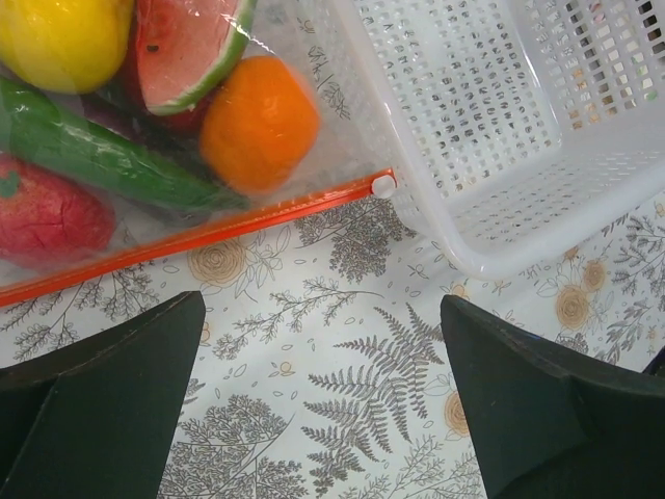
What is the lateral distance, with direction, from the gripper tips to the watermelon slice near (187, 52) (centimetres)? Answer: Left: 6.2 centimetres.
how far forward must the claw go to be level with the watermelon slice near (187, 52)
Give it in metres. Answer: 0.108 metres.
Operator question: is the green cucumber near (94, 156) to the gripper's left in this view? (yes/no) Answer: Yes.
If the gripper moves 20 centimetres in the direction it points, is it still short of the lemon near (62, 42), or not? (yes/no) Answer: No.
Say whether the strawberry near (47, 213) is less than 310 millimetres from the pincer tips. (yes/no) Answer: Yes.
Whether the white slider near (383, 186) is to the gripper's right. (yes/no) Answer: Yes.
